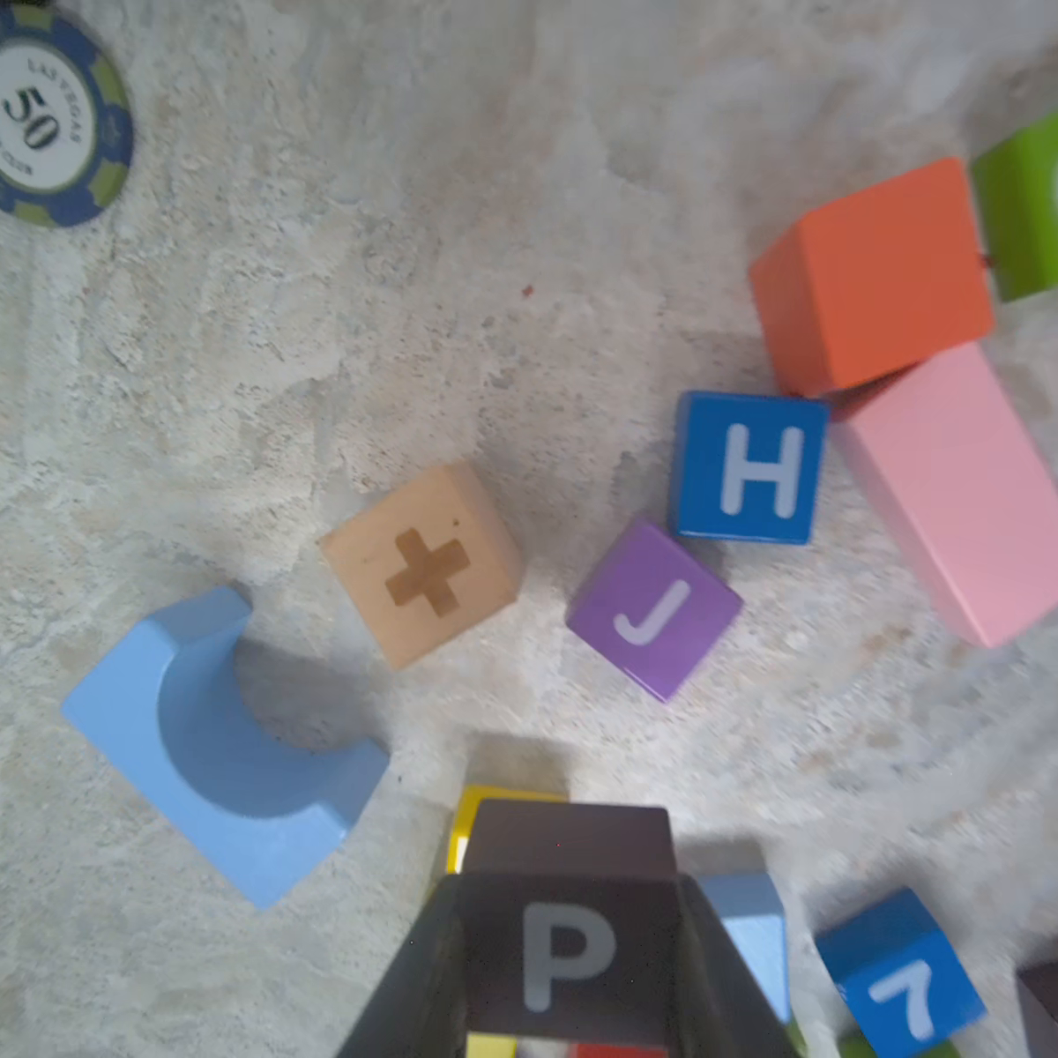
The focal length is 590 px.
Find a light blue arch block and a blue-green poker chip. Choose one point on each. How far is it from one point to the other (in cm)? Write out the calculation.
Light blue arch block: at (266, 802), depth ≈ 13.0 cm
Blue-green poker chip: at (31, 90), depth ≈ 12.5 cm
Gap across the image ≈ 15.1 cm
Depth gap = 13.0 − 12.5 = 0.5 cm
Total distance = √(gap across the image² + depth gap²) = √(15.1² + 0.5²) = 15.1 cm
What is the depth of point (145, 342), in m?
0.136
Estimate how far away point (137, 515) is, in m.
0.143
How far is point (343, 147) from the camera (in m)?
0.128
